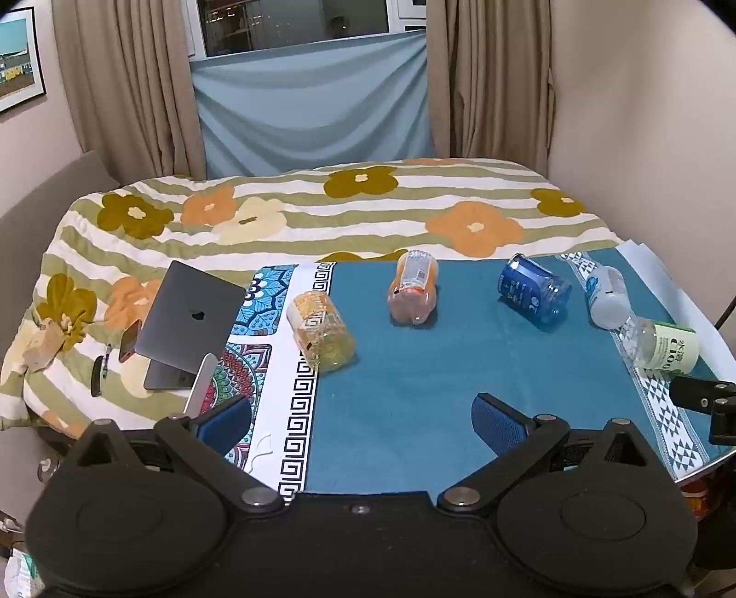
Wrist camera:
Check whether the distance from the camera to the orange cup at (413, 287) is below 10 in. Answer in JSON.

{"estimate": false}

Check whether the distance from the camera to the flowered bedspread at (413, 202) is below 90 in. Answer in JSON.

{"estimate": true}

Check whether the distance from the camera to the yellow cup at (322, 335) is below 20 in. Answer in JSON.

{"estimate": true}

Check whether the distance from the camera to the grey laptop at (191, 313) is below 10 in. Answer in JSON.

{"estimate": false}

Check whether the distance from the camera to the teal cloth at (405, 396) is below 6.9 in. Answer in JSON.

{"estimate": false}

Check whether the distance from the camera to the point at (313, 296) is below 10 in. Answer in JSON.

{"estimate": false}

